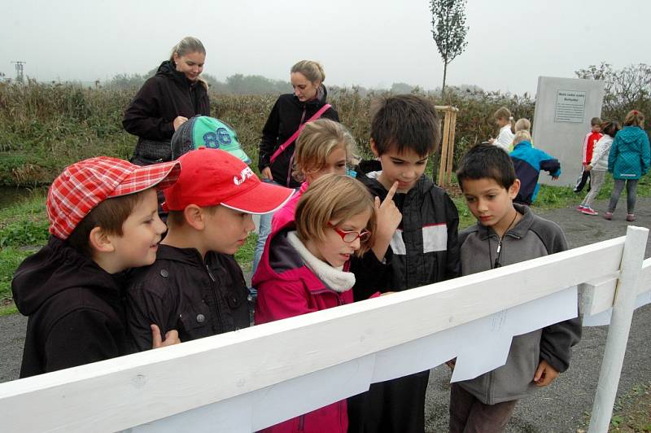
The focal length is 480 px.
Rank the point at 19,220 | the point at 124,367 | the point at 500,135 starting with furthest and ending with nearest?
the point at 500,135
the point at 19,220
the point at 124,367

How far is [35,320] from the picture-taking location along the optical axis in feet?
4.02

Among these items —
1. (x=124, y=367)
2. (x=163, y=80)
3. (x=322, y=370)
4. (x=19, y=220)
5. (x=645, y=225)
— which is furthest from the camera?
(x=645, y=225)

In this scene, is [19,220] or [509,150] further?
[509,150]

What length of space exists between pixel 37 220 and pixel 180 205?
5.80 meters

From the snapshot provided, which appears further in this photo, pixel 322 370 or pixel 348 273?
pixel 348 273

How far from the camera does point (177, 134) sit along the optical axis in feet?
8.59

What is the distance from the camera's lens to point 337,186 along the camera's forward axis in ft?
5.42

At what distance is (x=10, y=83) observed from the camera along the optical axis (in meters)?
13.2

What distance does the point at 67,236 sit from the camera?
1323 millimetres

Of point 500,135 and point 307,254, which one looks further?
point 500,135

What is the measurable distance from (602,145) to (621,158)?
2.51ft

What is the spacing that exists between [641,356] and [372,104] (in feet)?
9.70

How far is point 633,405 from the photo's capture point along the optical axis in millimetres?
2967

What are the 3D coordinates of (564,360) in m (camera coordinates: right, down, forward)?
(0.95, 0.57, 1.92)

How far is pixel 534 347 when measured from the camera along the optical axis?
1.91 meters

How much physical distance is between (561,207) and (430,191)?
812cm

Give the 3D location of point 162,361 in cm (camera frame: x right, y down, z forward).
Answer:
(-26, 24, 78)

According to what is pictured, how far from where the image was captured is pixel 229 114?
50.4 feet

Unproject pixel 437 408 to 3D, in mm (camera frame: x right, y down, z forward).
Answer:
(665, 1139, 2871)

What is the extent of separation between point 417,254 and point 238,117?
14065 mm

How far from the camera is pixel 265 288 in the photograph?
164 centimetres

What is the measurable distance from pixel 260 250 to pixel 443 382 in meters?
1.62
